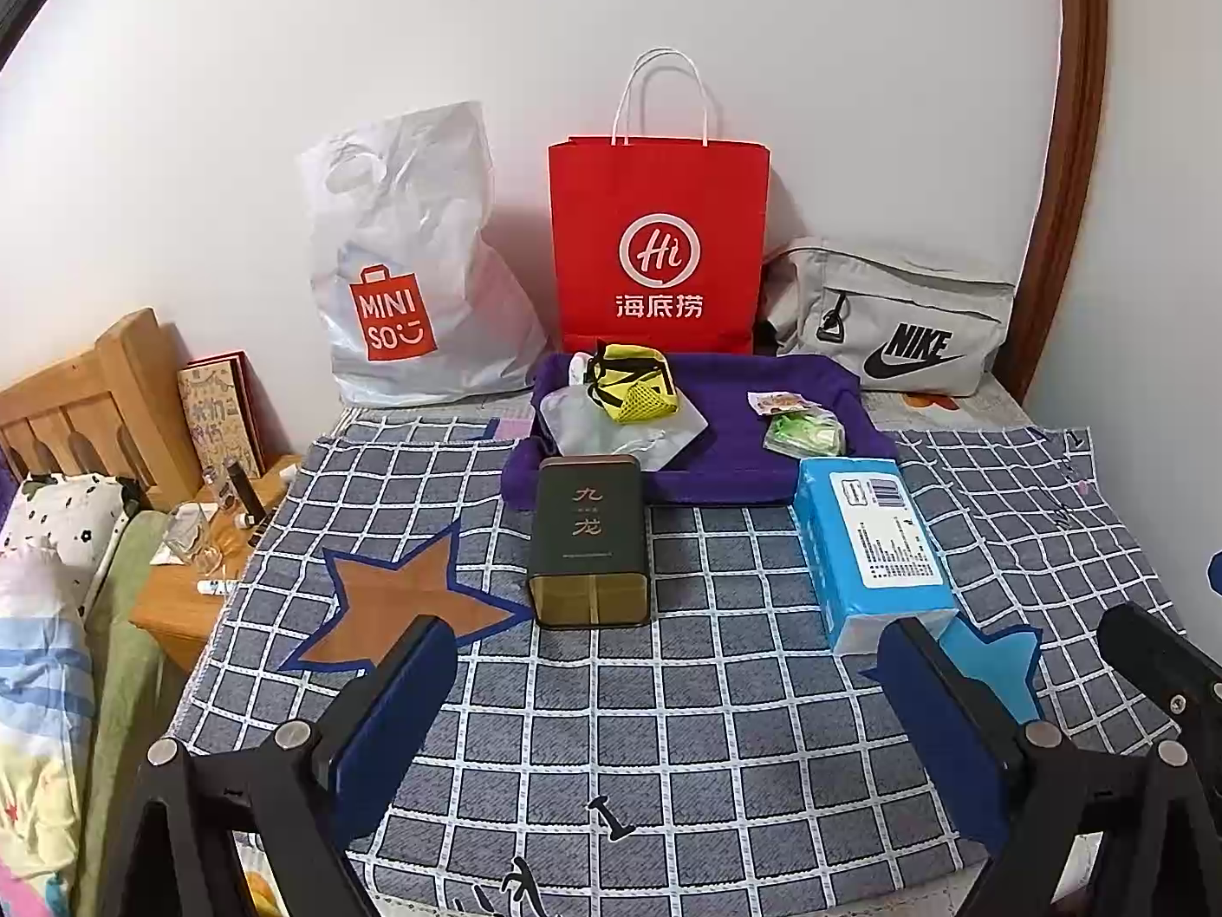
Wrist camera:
<question>Report the depth value at the red paper bag at pixel 659,244.</question>
<answer>around 52.7cm</answer>
<question>Does the dark tea tin at pixel 590,543 measure less than 3.3cm from side to side?</question>
<answer>no</answer>
<question>Can you tell how far the white Miniso plastic bag at pixel 408,279 is from the camera?</question>
<answer>around 43.7cm</answer>
<question>Need to know the nearer one: the dark tea tin at pixel 590,543 or the grey Nike pouch at pixel 893,322.</question>
<answer>the dark tea tin</answer>
<question>The blue tissue pack at pixel 876,556 — depth?</question>
<answer>around 35.0cm</answer>
